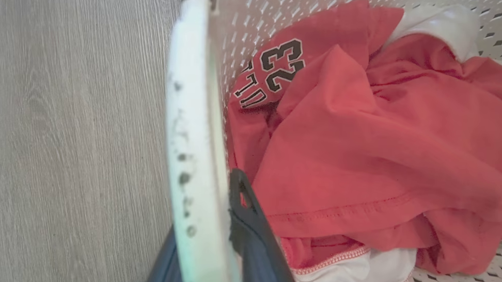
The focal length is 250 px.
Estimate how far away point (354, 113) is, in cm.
12.7
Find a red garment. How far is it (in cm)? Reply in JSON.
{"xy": [402, 133], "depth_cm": 12.7}
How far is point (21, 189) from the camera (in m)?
0.35
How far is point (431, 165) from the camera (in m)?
0.13
